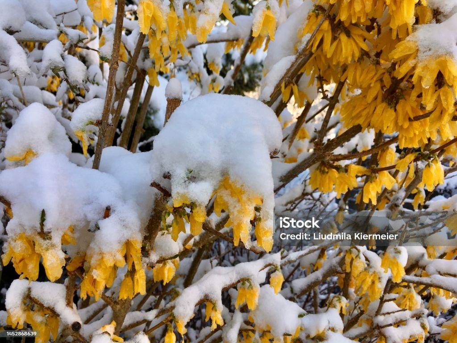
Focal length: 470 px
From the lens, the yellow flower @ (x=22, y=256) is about 30.2 centimeters away.
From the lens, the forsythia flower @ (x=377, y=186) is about 45.8 centimeters away.
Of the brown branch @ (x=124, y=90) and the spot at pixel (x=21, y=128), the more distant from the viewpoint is the brown branch @ (x=124, y=90).
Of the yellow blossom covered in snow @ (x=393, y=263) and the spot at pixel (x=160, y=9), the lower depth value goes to the spot at pixel (x=160, y=9).
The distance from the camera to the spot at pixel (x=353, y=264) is 51.0 centimeters.
